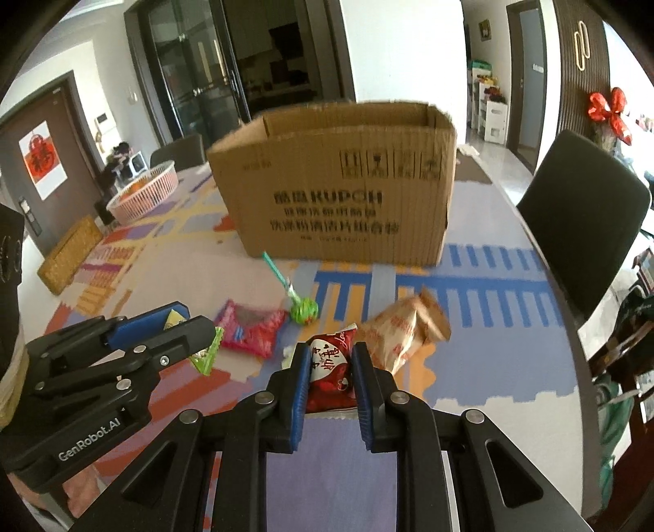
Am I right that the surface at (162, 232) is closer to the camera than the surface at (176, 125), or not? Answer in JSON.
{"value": true}

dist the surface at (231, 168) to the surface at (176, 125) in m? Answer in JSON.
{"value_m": 1.984}

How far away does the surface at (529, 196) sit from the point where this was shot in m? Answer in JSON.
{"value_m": 0.549}

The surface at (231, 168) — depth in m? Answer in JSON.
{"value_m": 0.212}

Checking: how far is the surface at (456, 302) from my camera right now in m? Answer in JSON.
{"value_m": 0.226}

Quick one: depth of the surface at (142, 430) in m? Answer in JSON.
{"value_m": 0.171}

